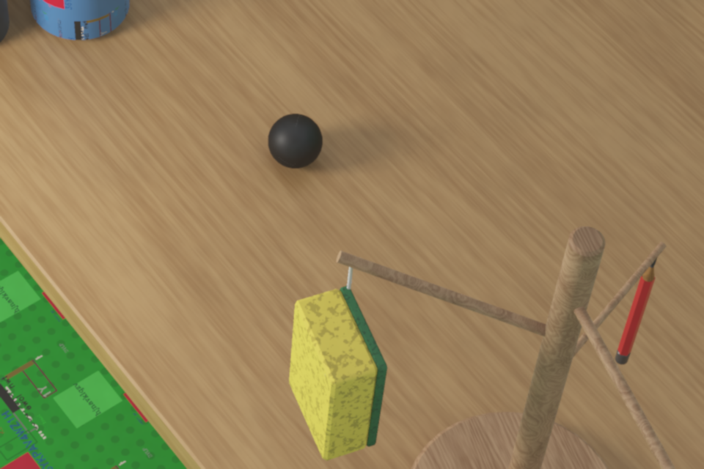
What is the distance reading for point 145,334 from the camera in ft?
4.844

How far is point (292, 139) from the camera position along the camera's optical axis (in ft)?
5.053

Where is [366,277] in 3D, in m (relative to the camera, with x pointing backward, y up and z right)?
(-1.518, -0.032, 0.011)

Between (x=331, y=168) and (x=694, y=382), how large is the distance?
1.074ft

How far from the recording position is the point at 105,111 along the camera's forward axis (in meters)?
1.594

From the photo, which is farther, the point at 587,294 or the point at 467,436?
the point at 467,436

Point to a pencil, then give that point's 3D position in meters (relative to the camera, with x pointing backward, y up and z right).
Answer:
[635,316], at (-1.360, -0.055, 0.192)

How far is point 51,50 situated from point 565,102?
1.374 ft

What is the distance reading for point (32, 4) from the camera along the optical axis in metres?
1.624

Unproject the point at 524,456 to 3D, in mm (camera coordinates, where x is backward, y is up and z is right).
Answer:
(-1322, -147, 114)

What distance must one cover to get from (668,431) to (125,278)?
16.41 inches

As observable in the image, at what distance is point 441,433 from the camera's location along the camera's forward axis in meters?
1.428

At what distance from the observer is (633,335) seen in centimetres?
137.9

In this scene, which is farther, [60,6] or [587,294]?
[60,6]

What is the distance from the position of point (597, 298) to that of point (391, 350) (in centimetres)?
16.5

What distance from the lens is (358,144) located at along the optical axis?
5.218 ft

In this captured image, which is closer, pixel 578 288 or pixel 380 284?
pixel 578 288

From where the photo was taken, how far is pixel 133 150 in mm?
1573
